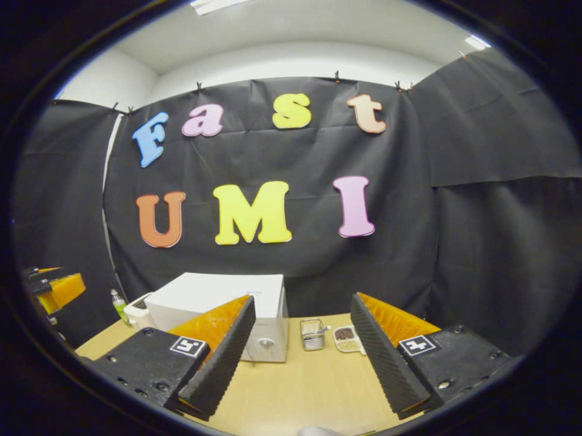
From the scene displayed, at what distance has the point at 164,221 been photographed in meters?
0.862

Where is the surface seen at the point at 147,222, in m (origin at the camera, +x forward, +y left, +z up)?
(0.860, 0.802, -0.022)

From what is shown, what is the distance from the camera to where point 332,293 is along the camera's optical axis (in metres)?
0.868

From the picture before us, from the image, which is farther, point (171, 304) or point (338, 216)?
point (338, 216)

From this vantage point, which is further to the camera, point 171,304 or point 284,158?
point 284,158

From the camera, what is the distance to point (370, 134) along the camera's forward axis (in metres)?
0.860

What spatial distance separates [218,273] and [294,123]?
3.059ft

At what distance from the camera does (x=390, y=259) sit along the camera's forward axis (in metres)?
0.853

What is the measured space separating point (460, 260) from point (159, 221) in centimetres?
155.0

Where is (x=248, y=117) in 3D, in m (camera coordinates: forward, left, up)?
(0.874, 0.224, 0.601)

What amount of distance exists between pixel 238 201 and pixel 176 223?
355 mm

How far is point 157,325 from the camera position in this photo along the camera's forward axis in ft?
1.367

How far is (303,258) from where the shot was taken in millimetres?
872

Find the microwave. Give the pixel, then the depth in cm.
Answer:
[272,321], 41.8 cm

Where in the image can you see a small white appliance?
(137, 311)

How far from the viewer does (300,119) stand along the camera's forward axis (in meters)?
0.878

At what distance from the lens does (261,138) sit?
878mm

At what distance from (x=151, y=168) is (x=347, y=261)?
46.76 inches

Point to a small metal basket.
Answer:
(312,334)
